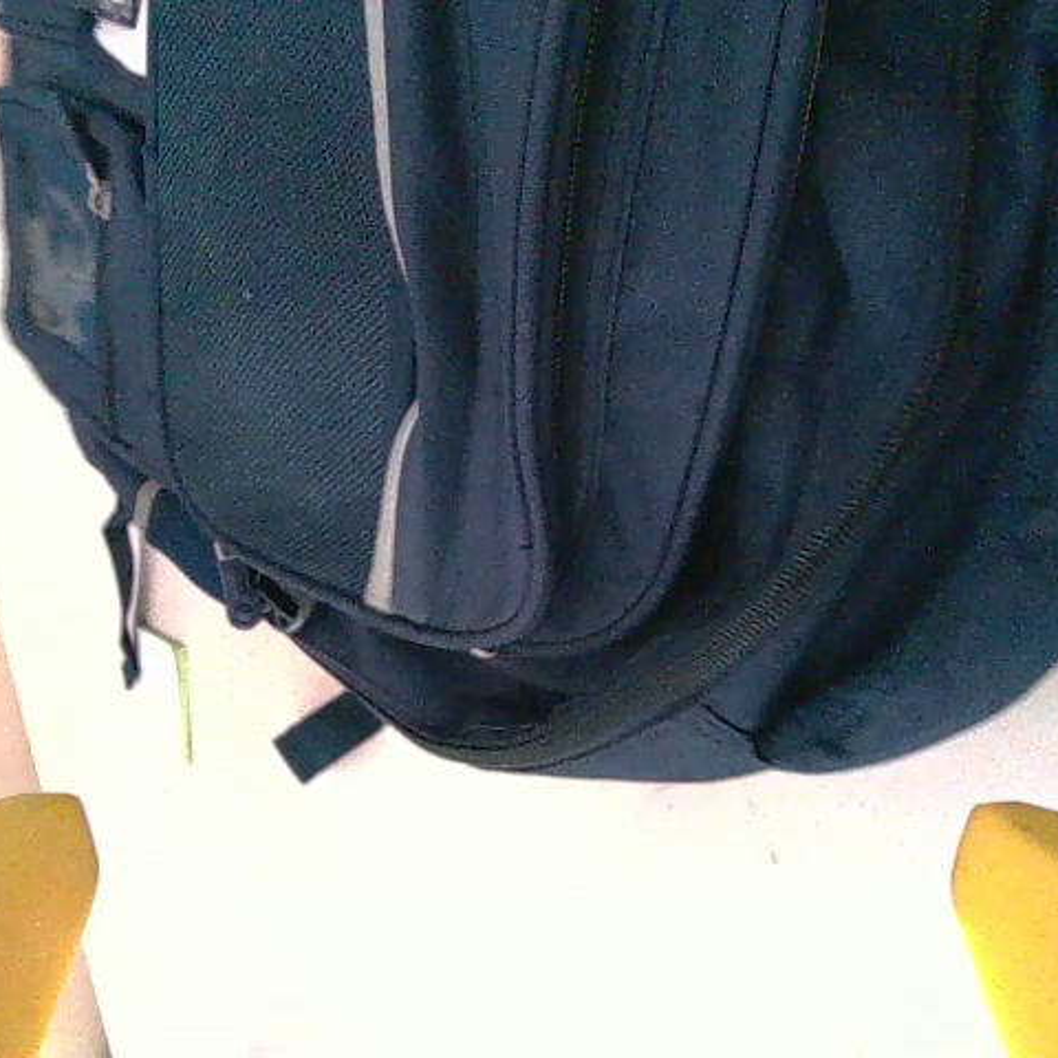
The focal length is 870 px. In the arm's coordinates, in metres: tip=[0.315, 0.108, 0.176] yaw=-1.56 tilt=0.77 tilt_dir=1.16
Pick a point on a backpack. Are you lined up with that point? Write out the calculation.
Backpack: at (675, 386)
Going straight down, the gripper lands at: (897, 617)
Offset right in the image: about -0.039 m
Offset up in the image: about 0.047 m
Image right, in the arm's axes = (cos(yaw), sin(yaw)) = (cos(-1.56), sin(-1.56)) = (0.011, -1.000)
Image up, in the arm's axes = (-sin(yaw), cos(yaw)) = (1.000, 0.011)
Move = offset right * image right + offset up * image up = -0.039 * (0.011, -1.000) + 0.047 * (1.000, 0.011) = (0.047, 0.040) m
Goal = tip + move = (0.315, 0.108) + (0.047, 0.040) = (0.362, 0.148) m
Distance to move = sqrt(0.047^2 + 0.040^2) = 0.062 m
Lined up (within 0.02 m)? 0.062 >= 0.02, so no
